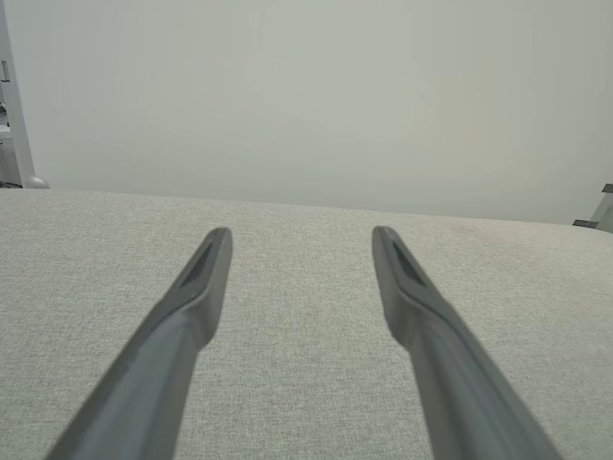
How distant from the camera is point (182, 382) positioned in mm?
71

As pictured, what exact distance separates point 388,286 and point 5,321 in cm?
28.4

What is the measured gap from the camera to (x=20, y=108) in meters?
0.589

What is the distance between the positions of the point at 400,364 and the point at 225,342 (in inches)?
5.11

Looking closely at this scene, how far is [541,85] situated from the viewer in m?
0.640

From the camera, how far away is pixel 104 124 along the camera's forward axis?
61.6 cm

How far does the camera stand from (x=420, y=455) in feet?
0.718

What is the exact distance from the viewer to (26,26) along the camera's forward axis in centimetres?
51.9

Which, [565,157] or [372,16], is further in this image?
[565,157]

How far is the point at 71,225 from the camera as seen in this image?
0.351 meters

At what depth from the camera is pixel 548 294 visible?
384mm

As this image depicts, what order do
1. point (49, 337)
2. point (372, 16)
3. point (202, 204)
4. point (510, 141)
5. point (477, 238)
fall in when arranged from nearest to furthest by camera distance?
point (49, 337), point (202, 204), point (477, 238), point (372, 16), point (510, 141)

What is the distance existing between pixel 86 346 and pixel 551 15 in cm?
78.2

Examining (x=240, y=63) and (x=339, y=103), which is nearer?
(x=240, y=63)

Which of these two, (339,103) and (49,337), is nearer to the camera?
(49,337)

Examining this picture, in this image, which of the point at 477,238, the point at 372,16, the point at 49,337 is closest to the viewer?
the point at 49,337

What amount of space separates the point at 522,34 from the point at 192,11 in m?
0.545

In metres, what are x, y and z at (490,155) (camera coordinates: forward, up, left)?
(0.708, 0.148, -0.363)

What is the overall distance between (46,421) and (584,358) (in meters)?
0.401

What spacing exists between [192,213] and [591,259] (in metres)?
0.524

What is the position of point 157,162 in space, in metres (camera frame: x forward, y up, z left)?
(0.663, 0.130, 0.287)

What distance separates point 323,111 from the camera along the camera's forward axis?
24.96 inches

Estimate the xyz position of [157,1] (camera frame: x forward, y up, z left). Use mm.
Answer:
(517, 355, 231)
